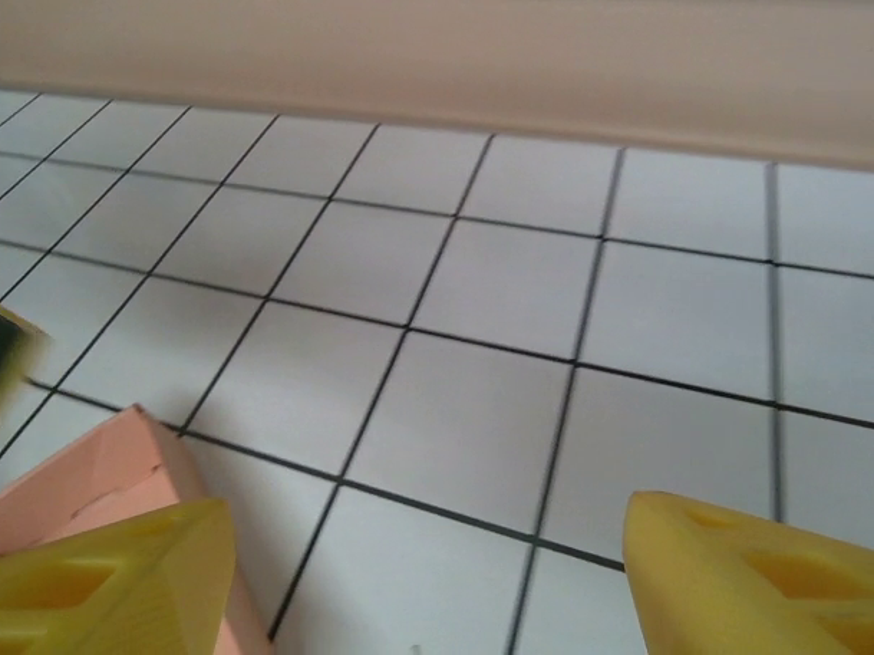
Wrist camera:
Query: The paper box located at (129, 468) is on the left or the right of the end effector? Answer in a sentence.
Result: With the gripper as reference, the paper box located at (129, 468) sits to the left.
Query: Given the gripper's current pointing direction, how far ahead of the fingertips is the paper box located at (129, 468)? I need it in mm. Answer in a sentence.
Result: In the gripper's forward direction, the gap from the tips to the paper box located at (129, 468) measures 158 millimeters.
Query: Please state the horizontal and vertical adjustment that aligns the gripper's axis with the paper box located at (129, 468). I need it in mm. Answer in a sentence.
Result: In gripper coordinates, pointing the fingers straight at the paper box located at (129, 468) calls for a shift of 150 millimeters left and 129 millimeters down.
